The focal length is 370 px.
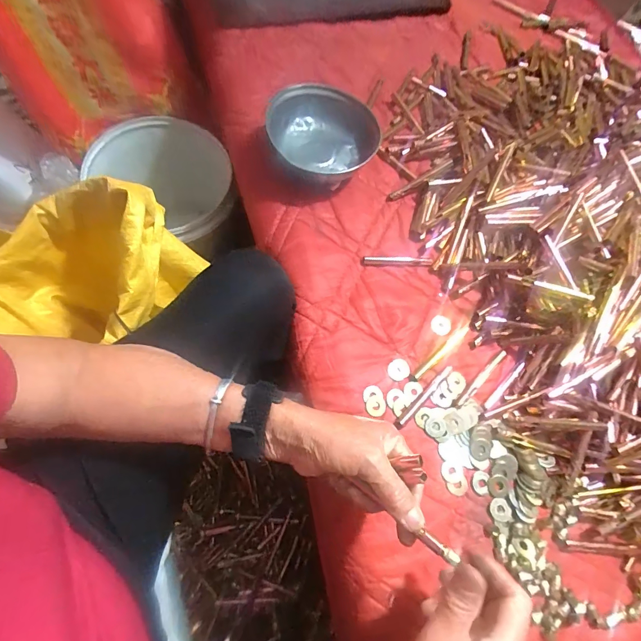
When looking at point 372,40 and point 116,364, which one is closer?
point 116,364

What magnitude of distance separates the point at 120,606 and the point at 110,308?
0.471 m

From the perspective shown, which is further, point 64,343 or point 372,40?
point 372,40

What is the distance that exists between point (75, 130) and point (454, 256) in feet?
2.590

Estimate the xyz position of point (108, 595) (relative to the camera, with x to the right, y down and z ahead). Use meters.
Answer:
(-0.173, 0.225, 0.299)

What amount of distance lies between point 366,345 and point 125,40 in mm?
819

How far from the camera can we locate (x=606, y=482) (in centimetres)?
38.4

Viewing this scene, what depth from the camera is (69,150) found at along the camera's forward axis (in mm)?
726

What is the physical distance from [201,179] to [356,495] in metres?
0.789

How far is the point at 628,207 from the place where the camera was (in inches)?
16.96

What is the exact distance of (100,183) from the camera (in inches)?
18.15

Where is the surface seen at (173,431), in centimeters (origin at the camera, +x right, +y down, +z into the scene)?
(-12.4, 9.3, 30.7)

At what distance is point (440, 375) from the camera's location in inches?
16.15

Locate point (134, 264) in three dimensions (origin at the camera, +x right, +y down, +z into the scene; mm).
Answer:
(-218, -66, 428)

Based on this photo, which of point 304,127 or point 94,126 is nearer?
point 304,127

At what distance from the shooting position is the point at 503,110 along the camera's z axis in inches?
22.47

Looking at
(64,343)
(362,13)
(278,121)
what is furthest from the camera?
(362,13)

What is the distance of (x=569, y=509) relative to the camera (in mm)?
376

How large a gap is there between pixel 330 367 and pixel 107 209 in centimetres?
37.7

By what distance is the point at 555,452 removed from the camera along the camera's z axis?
0.391 meters

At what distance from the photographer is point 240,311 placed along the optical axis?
0.406 meters

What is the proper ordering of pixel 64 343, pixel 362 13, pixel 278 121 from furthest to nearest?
pixel 362 13, pixel 278 121, pixel 64 343

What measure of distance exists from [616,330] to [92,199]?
646 millimetres
